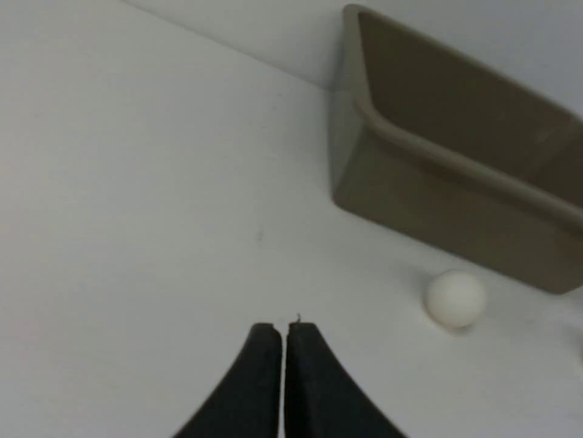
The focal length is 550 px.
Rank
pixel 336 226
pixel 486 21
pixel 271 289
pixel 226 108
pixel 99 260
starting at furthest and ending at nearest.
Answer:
pixel 486 21 > pixel 226 108 > pixel 336 226 > pixel 271 289 > pixel 99 260

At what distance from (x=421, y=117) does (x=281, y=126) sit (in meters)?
0.173

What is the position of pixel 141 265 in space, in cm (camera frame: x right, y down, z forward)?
(-8.2, 2.5, 29.6)

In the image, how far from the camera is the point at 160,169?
36.0 cm

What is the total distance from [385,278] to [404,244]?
0.049 metres

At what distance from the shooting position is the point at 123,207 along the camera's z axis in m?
0.321

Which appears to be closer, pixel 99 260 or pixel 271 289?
pixel 99 260

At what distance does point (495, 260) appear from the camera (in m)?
0.433

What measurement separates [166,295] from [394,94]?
13.62 inches

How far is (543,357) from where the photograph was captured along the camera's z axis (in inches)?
15.35

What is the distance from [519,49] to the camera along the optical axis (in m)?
0.555

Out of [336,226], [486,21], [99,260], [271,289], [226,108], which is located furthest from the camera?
[486,21]

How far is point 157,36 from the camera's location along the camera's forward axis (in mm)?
492

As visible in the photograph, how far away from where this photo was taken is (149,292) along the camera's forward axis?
0.285 meters

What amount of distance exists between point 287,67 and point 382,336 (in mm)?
331

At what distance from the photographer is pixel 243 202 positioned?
37.0 centimetres

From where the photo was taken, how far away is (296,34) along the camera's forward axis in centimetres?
54.5

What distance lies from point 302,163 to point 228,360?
0.656ft

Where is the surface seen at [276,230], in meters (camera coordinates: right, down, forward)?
(-0.010, 0.007, 0.364)

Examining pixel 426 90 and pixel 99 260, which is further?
pixel 426 90

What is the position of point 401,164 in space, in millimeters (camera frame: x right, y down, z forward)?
(75, -37, 378)

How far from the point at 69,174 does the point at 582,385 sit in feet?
1.206
